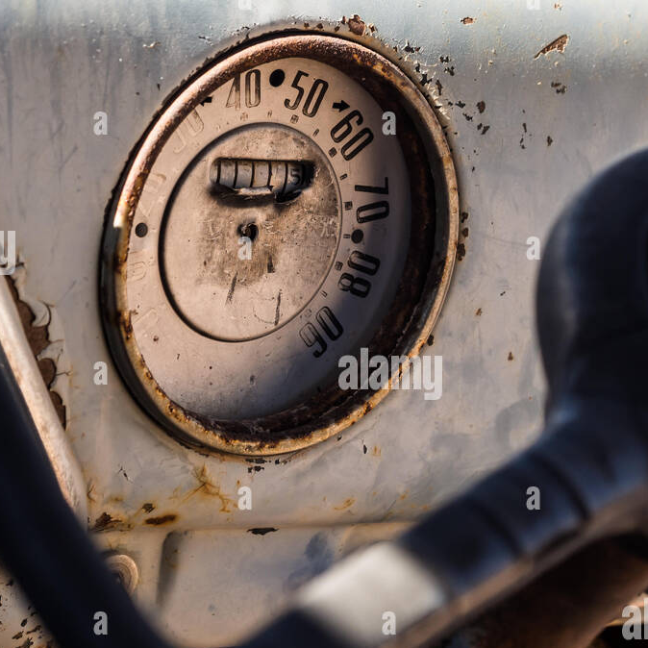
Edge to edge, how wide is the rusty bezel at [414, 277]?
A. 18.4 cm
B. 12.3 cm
B

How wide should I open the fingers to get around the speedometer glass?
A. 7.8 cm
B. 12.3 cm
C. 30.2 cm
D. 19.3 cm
B

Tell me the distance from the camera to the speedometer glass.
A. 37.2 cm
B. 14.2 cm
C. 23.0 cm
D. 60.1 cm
D

